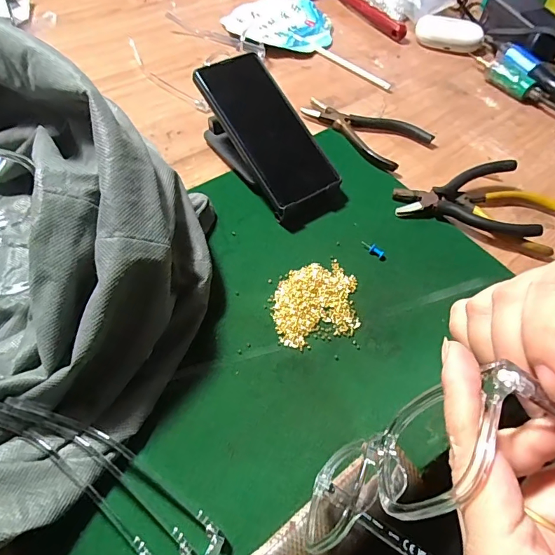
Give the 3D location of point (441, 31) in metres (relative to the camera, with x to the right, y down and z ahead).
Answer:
(0.227, -0.341, 0.568)

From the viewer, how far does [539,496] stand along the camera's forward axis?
154 mm

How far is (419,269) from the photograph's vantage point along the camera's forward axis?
14.60 inches

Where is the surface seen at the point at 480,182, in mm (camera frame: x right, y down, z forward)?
(215, -101, 435)

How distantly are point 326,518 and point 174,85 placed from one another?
0.479 metres

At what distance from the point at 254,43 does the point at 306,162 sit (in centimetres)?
24.9

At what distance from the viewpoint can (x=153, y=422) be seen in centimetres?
28.3

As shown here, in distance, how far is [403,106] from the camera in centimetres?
50.0

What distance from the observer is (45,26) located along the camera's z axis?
55.3 centimetres

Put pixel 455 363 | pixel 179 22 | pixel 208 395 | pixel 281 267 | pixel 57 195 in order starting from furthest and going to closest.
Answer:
1. pixel 179 22
2. pixel 281 267
3. pixel 208 395
4. pixel 57 195
5. pixel 455 363

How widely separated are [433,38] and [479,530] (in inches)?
24.63

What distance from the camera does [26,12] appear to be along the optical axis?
0.569 m

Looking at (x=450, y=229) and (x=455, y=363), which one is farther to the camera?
(x=450, y=229)

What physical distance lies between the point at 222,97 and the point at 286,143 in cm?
7.3

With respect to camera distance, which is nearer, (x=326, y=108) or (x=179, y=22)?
(x=326, y=108)

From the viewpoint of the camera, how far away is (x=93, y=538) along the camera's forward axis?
24.4 cm

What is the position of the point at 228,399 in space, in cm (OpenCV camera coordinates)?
(-3.5, 8.7, 29.3)

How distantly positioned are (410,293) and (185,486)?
229mm

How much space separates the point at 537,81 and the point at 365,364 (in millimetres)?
447

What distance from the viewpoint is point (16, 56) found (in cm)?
29.7

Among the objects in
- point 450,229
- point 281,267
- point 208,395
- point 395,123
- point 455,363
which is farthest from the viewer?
point 395,123

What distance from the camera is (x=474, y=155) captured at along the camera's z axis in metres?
0.463

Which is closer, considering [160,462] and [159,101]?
[160,462]
